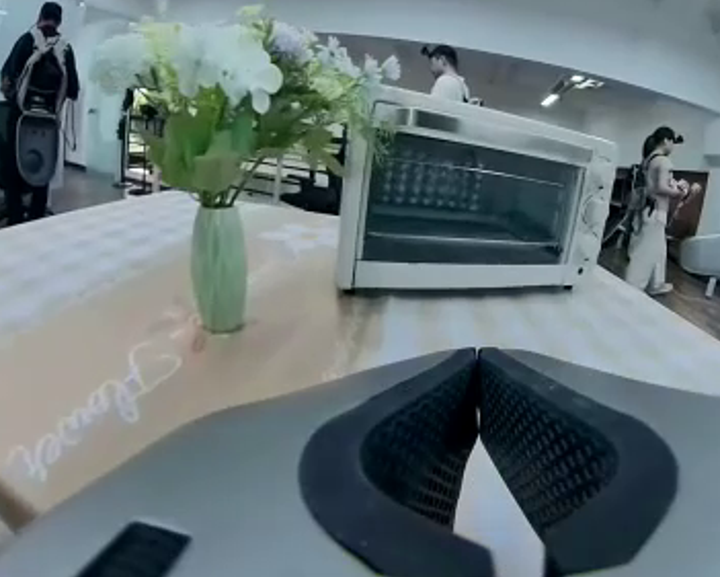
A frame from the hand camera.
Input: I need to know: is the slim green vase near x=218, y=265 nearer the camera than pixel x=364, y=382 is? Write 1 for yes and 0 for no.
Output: 0
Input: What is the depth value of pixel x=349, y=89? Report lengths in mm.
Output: About 270mm from the camera.
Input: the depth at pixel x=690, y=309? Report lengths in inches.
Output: Looks like 76.8in.
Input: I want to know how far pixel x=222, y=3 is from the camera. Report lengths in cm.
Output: Approximately 310.9cm.
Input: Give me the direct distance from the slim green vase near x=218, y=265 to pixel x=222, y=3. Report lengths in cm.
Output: The distance is about 486.0cm.
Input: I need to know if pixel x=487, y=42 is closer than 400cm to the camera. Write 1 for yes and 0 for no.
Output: 1
